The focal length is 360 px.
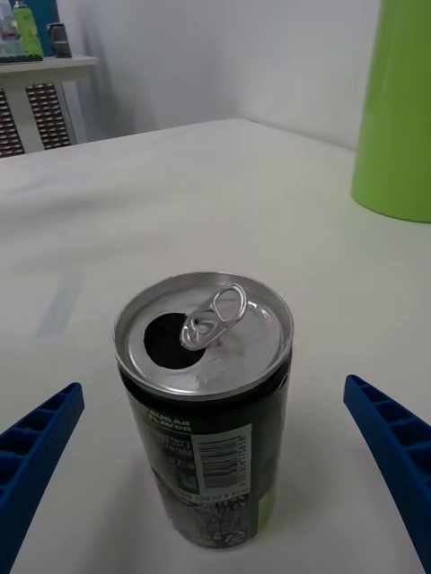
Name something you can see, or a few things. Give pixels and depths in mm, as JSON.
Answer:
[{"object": "can", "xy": [206, 421], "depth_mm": 89}]

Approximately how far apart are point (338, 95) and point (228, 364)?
0.625 metres

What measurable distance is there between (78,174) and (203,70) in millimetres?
541

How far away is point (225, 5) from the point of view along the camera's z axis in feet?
2.394

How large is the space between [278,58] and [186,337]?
72.4 centimetres

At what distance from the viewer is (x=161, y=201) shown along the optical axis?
0.445m

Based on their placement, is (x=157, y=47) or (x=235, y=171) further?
(x=157, y=47)

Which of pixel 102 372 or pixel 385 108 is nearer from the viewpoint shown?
pixel 102 372

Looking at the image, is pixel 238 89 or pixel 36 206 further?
pixel 238 89

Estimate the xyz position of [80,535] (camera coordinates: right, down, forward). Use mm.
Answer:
(-56, 106, 149)

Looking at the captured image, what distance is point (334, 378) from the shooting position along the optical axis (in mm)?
211

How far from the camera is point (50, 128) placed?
267.4cm

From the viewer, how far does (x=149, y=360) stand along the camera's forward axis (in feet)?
0.311

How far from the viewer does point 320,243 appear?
341mm

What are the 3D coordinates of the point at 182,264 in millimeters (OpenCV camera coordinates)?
(-26, -23, 322)

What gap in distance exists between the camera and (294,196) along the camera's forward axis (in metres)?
0.435

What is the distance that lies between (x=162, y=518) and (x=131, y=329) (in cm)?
10.1

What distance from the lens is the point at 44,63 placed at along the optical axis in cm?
114.7
